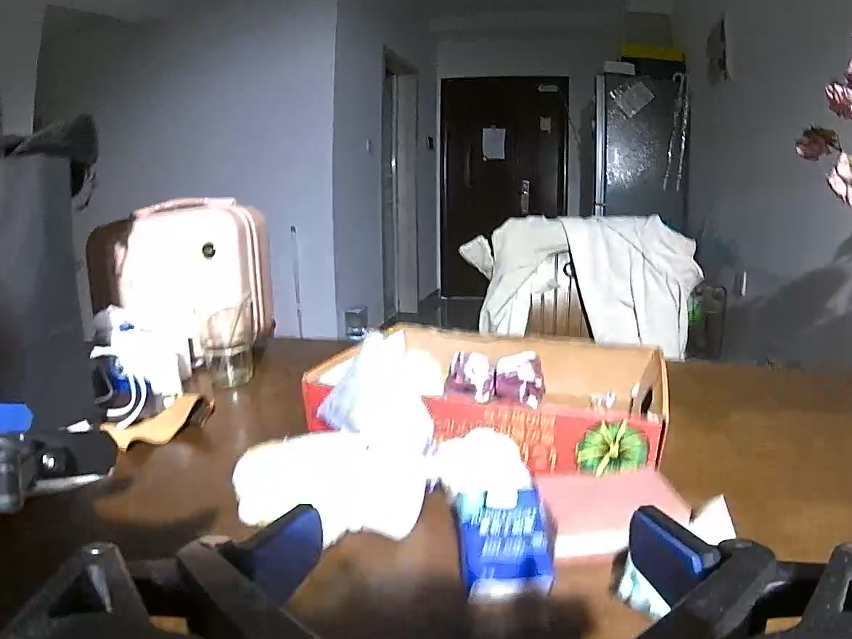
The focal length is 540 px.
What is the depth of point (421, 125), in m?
4.375
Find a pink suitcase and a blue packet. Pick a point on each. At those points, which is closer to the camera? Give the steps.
Pink suitcase: at (179, 261), depth ≈ 71.8 cm
Blue packet: at (506, 547), depth ≈ 32.6 cm
Compare the depths: 32.6 < 71.8
Closer to the camera: blue packet
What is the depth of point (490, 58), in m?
4.411
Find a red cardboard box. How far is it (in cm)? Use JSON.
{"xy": [578, 369], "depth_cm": 65.3}
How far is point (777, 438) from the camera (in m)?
0.540
